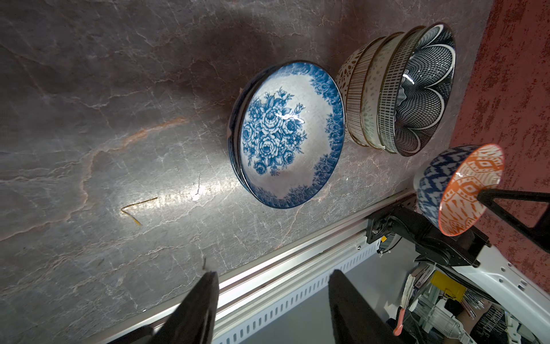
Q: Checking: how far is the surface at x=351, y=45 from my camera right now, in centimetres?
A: About 26.2 cm
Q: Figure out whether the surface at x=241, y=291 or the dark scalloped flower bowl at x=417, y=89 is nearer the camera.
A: The dark scalloped flower bowl at x=417, y=89
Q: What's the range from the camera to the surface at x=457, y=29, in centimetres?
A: About 40.1 cm
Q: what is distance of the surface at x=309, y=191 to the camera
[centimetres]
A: About 19.7 cm
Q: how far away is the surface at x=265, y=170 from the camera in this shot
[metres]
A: About 0.203 m
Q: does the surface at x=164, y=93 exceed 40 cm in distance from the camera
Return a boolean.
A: False
